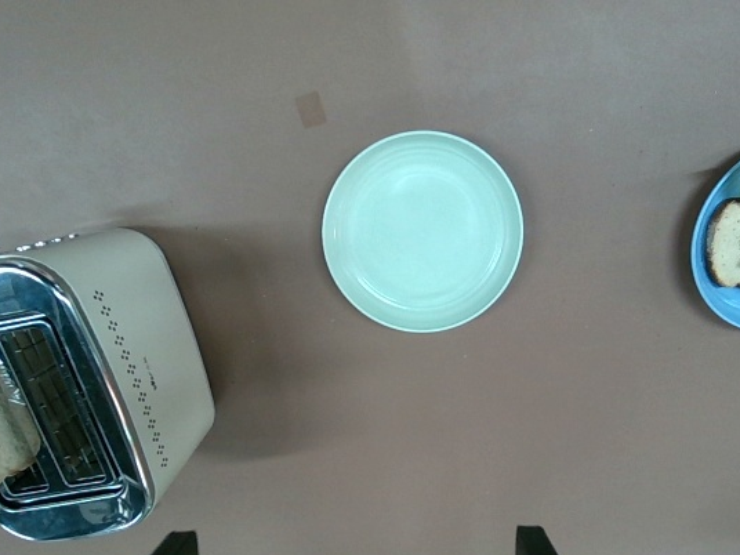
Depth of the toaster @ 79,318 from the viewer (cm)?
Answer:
Somewhere near 40.4 centimetres.
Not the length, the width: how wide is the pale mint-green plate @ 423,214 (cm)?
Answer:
Roughly 19.9 centimetres.
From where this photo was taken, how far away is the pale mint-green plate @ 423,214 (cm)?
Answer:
I'd say 53.9 centimetres.
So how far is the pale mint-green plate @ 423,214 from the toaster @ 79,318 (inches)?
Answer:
12.6 inches
